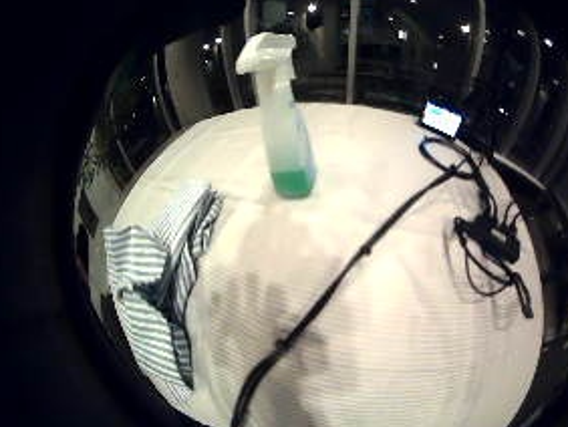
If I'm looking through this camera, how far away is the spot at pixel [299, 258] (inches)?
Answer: about 7.2 in
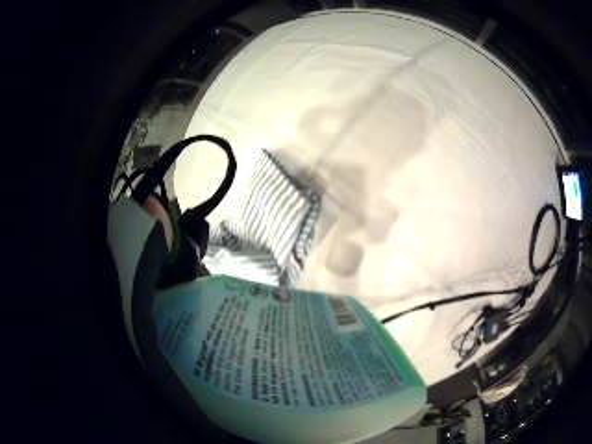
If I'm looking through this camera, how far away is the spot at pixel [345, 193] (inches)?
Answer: about 8.1 in
